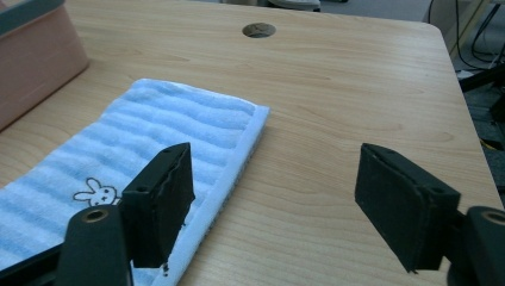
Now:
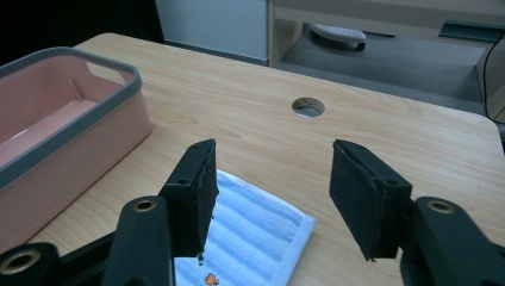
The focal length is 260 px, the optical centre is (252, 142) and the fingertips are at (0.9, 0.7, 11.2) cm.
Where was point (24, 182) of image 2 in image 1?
out of view
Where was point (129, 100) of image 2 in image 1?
[49, 14]
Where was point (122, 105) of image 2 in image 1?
[40, 19]
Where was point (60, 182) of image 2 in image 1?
out of view
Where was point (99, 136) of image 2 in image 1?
[16, 54]
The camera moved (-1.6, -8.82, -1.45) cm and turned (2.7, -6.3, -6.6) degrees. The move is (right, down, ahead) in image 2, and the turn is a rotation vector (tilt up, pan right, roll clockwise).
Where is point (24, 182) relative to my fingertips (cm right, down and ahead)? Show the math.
Same point in image 1: out of view, so can't triangulate
Depth ≈ 23.0 cm
Right of the camera ≈ -20.4 cm
Down from the camera ≈ 3.6 cm
From the fingertips = (right, down, depth) - fingertips = (-20.4, 3.6, 23.0) - (0.9, 0.7, 11.2) = (-21.3, 2.9, 11.8) cm
Between the fingers? no
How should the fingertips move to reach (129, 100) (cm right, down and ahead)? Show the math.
Same point in image 1: (49, 14)
Lens distortion: small
Corrected for the turn = (49, 14) rotated by (-2.7, 6.3, 6.6) degrees = (109, 18)
Shift in y = 18 - 100 = -82 px
Pixels from centre = 18 - 142 = -124 px
Depth = (focal length × move down - pixels from centre × move ahead) / shift = (260 × (-8.82) - (-124) × (-1.45)) / (-82) = (-2293.2 - 179.8) / (-82) = -2473 / (-82) = 30.2 cm
Right of the camera = (x - centre x) × depth / focal length = (129 - 252) × 30.2 / 260 = -14.3 cm
Down from the camera = (y - centre y) × depth / focal length = (100 - 142) × 30.2 / 260 = -4.9 cm
From the fingertips = (right, down, depth) - fingertips = (-14.3, -4.9, 30.2) - (0.9, 0.7, 11.2) = (-15.2, -5.6, 19.0) cm
Between the fingers? no
